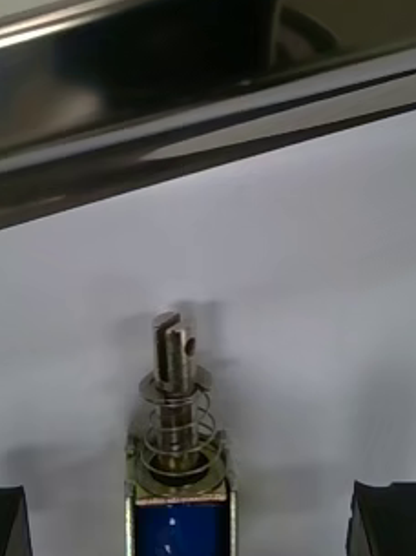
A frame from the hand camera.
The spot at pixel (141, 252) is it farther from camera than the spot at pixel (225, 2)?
Yep.
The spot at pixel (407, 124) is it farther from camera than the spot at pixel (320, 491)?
Nope.
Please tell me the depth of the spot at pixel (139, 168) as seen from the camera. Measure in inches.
3.7 inches.
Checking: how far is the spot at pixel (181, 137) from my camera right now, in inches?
3.5 inches.
